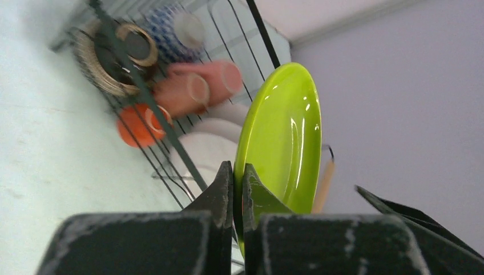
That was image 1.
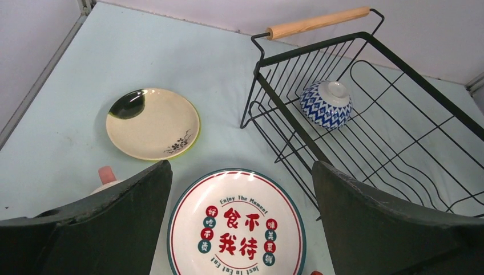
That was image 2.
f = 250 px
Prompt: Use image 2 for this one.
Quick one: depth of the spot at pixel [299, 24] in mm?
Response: 367

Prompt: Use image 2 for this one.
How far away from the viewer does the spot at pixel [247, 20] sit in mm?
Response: 640

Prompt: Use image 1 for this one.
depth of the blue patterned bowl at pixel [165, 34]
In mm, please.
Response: 404

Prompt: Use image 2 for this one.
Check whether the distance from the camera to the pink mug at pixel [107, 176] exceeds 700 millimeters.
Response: No

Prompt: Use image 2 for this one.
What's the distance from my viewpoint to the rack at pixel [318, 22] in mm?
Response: 388

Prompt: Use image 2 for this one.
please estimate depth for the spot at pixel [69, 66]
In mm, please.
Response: 469

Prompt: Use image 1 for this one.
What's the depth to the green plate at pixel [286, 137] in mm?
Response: 208

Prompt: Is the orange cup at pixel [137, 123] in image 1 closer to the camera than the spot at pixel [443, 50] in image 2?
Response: Yes

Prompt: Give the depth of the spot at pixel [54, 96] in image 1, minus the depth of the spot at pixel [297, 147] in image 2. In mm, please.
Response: -165

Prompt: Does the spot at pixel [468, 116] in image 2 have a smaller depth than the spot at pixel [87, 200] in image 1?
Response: No

